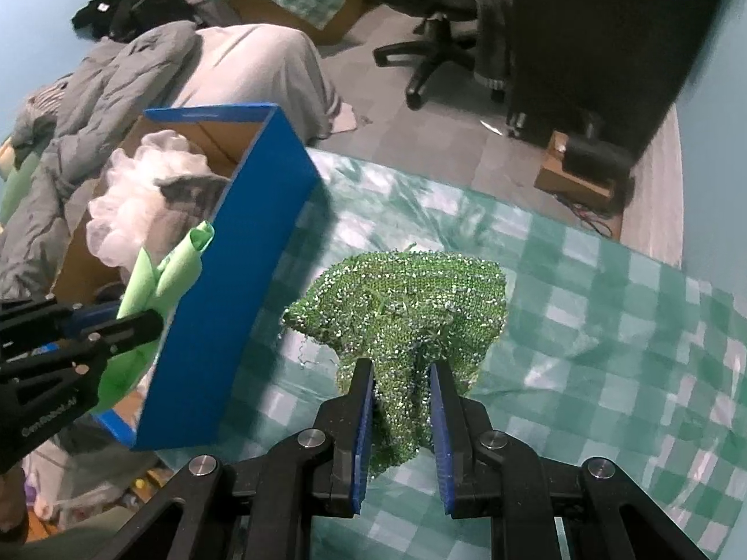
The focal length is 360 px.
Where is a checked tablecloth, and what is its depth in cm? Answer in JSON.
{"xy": [620, 348], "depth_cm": 26.6}
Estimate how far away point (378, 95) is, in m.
1.333
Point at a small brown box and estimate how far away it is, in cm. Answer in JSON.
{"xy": [579, 169], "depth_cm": 95.7}
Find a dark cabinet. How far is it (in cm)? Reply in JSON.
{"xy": [608, 13], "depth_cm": 54.2}
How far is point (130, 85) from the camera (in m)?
0.726
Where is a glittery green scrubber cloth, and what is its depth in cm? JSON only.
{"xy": [406, 302], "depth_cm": 12.8}
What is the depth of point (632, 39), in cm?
56.9
